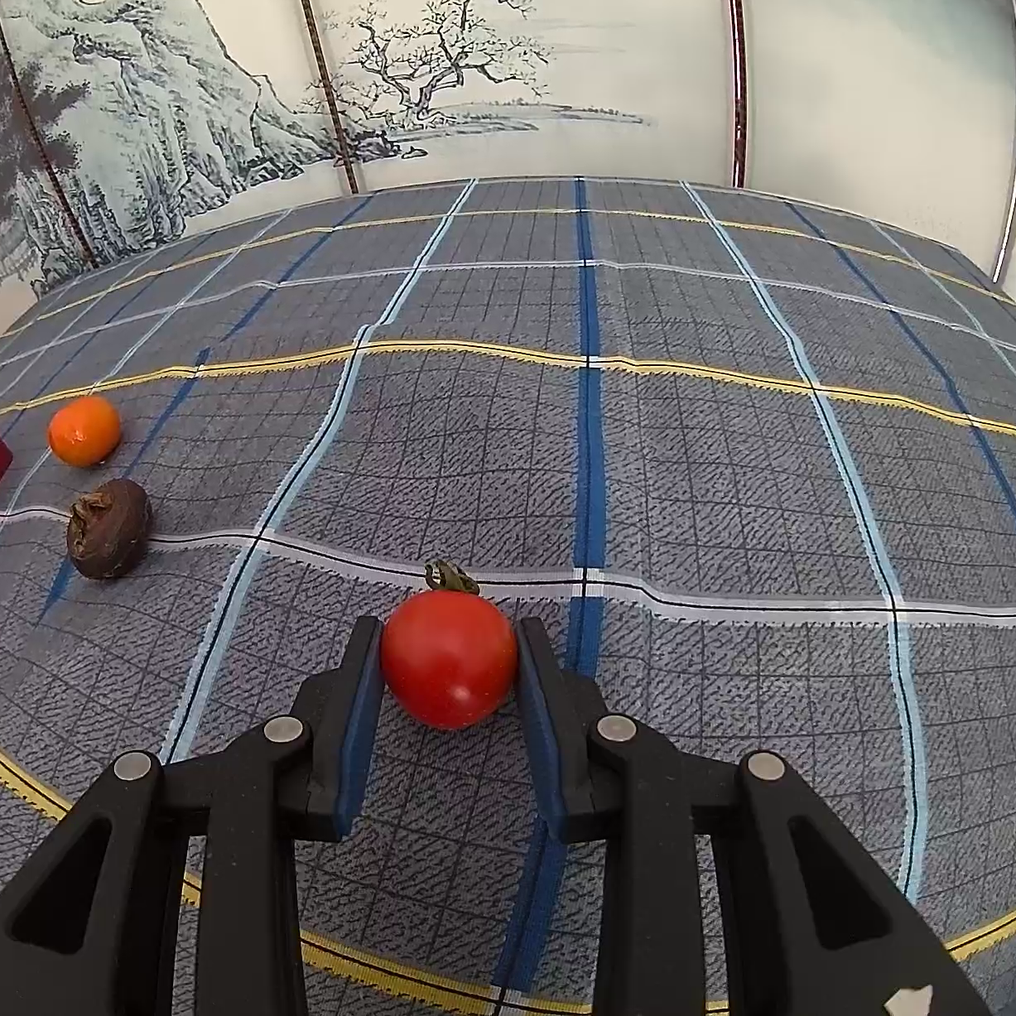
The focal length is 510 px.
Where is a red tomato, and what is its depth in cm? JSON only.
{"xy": [448, 643], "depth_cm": 10.5}
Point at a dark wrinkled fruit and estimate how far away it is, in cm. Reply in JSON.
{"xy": [108, 520], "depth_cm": 16.2}
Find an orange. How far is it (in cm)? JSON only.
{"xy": [84, 427], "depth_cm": 20.5}
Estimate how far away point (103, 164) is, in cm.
52.0
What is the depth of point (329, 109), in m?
0.494
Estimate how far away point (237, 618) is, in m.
0.149
